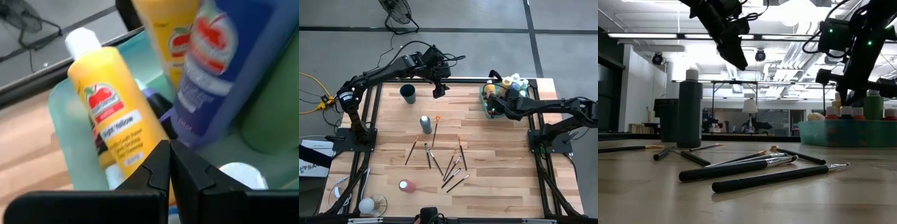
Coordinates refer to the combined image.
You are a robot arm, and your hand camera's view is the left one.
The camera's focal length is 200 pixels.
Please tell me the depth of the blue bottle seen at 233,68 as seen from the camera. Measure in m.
0.104m
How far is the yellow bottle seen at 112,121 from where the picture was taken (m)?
0.156m
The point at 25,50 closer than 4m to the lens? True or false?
true
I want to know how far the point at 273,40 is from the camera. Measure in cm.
9.0cm
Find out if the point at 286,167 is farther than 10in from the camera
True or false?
false
